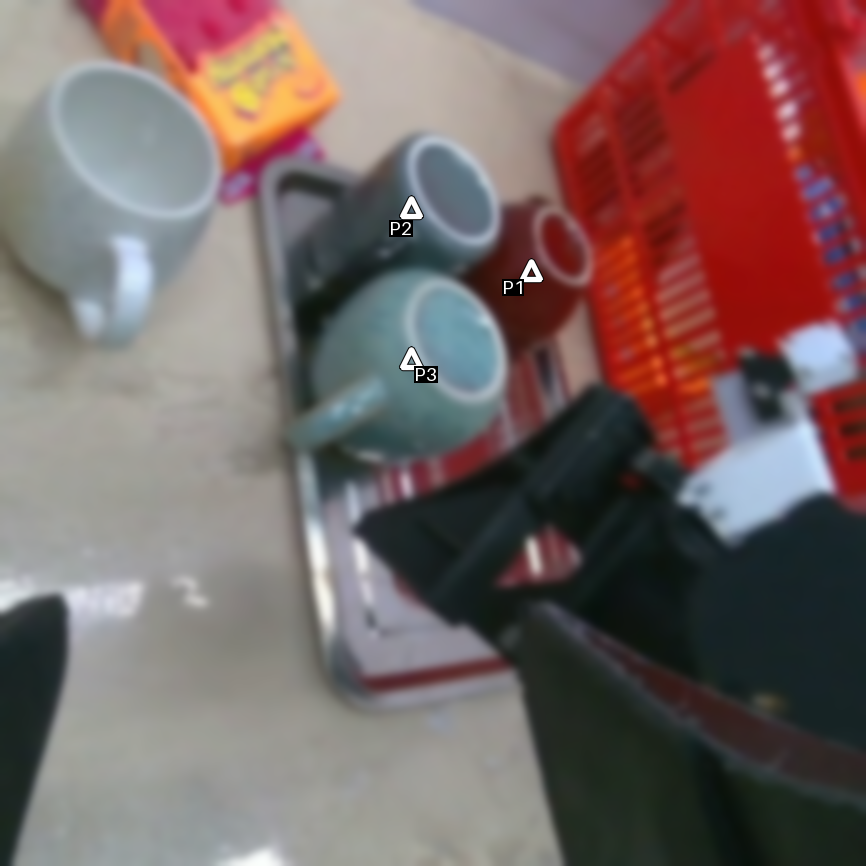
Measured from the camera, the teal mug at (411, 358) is 0.396 m away.
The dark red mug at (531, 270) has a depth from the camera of 0.498 m.
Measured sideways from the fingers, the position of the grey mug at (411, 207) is 0.055 m right.
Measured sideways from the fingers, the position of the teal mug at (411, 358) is 0.050 m right.
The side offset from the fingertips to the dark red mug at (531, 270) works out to 0.139 m right.
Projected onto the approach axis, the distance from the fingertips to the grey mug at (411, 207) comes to 0.320 m.
